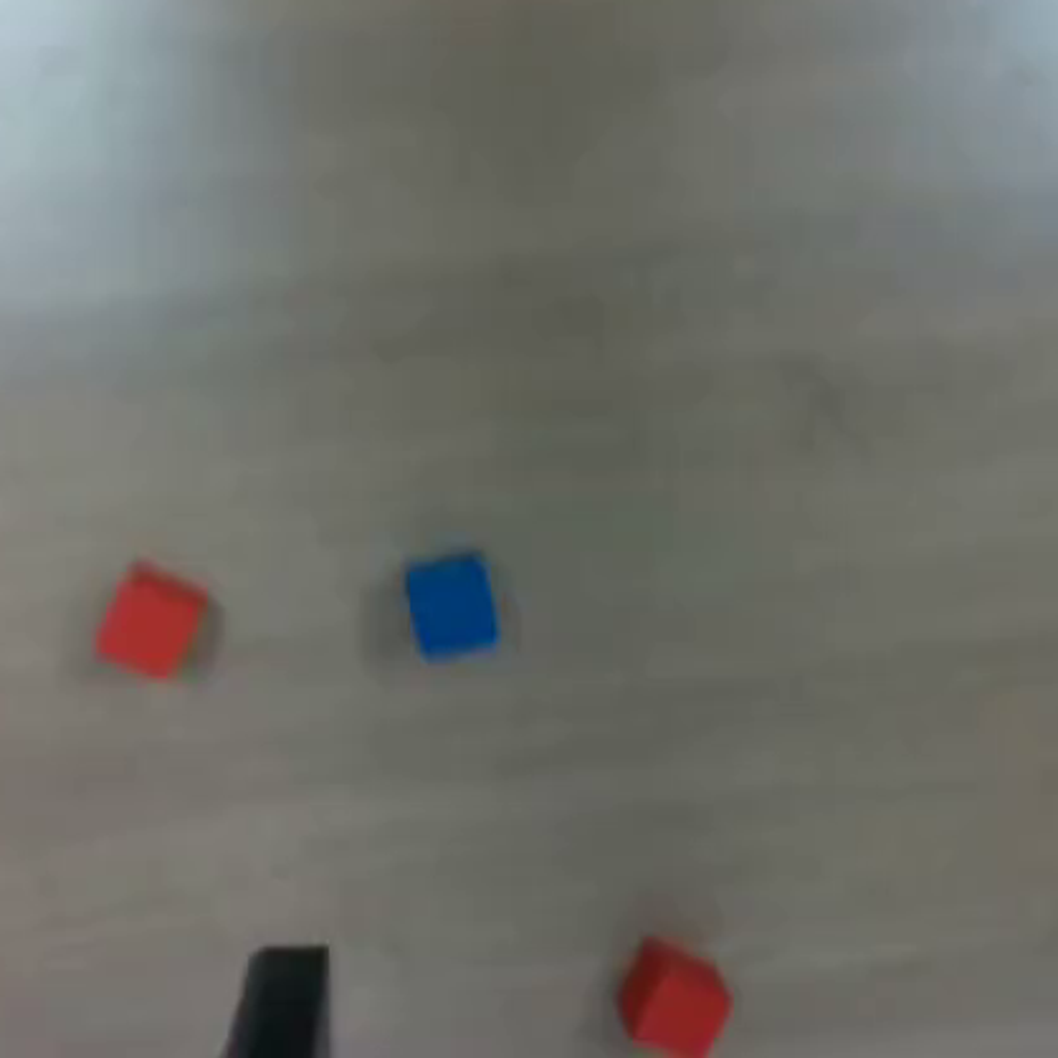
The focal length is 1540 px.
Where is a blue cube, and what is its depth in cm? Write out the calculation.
Position in the image: (446, 591)
Endpoints: (440, 558), (464, 654)
Size in the image = sqrt((464 - 440)^2 + (654 - 558)^2) = 99 px
Actual size ≈ 3.0 cm
Distance from the camera = focal length * actual size / size in the image = 1540 * 3.0 / 99 = 46.7 cm
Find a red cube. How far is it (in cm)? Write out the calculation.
Position in the image: (155, 616)
Endpoints: (130, 668), (172, 579)
Size in the image = sqrt((172 - 130)^2 + (668 - 579)^2) = 98 px
Actual size ≈ 3.0 cm
Distance from the camera = focal length * actual size / size in the image = 1540 * 3.0 / 98 = 47.1 cm
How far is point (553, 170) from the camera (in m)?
0.478
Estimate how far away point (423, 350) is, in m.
0.484
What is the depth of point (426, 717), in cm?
49.9
